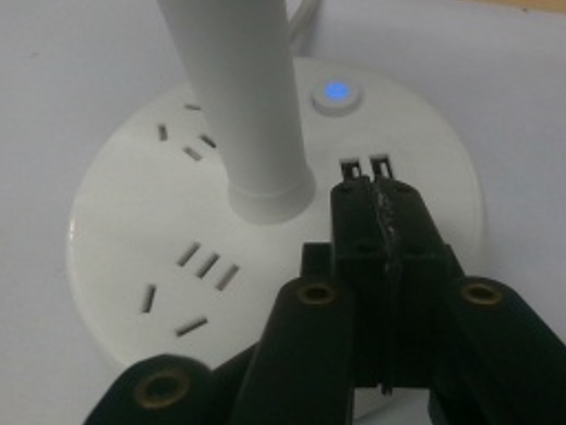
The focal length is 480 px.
Where along the depth axis is the spot at 364,199, counting from the camera? Use millimeters.
Approx. 95 millimetres
camera to the spot at 558,113 longer than camera to the spot at 289,205? Answer yes or no.
Yes
Give me the direct distance from the spot at 364,199 to the spot at 355,16. Use millimeters.
Approx. 159 millimetres
The spot at 73,192 or the spot at 340,194: which one is nearer the camera?
The spot at 340,194
Estimate the distance from the camera to the spot at 355,16. Use millimeters.
Approx. 224 millimetres
